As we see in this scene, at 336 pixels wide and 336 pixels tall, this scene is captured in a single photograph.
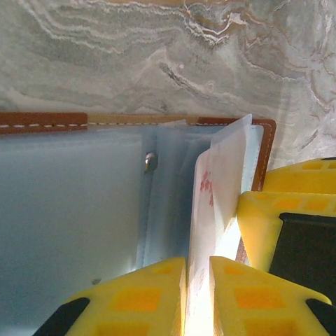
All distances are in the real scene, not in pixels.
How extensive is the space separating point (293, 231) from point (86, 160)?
7.3cm

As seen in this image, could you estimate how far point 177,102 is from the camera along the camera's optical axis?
97 millimetres

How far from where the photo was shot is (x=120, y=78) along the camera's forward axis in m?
0.080

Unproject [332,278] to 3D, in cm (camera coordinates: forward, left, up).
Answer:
(8.8, -5.6, -3.8)

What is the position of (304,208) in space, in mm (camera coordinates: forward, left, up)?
(100, -52, -16)

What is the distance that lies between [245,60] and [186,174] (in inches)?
2.19

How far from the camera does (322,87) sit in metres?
0.170

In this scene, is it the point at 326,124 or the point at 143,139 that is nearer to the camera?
the point at 143,139

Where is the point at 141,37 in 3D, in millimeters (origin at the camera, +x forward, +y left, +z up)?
(80, 8, 38)

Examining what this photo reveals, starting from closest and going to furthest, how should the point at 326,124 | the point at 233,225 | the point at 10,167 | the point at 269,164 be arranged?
the point at 10,167 → the point at 233,225 → the point at 269,164 → the point at 326,124

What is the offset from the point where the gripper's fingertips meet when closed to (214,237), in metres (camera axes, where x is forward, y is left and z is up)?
(0.019, -0.009, 0.007)

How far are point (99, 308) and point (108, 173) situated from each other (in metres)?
0.036

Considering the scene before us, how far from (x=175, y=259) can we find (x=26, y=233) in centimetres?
4.2

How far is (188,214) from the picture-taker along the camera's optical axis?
0.344 feet

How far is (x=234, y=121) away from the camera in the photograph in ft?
0.393

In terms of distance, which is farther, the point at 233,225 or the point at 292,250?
the point at 233,225

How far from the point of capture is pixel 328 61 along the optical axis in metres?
0.164

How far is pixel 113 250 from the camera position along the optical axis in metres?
0.094

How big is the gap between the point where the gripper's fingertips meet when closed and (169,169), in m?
0.036

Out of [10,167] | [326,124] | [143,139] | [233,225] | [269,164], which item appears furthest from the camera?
[326,124]

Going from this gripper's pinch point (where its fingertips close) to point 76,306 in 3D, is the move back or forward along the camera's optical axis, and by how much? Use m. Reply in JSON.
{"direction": "back", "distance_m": 0.030}

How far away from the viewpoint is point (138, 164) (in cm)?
9.0

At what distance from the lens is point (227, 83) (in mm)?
110

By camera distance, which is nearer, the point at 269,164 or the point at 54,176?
the point at 54,176

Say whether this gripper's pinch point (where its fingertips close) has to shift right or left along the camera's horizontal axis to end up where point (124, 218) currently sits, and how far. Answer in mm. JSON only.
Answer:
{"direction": "left", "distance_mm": 24}

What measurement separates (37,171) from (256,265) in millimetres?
90

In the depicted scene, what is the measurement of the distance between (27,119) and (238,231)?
0.104m
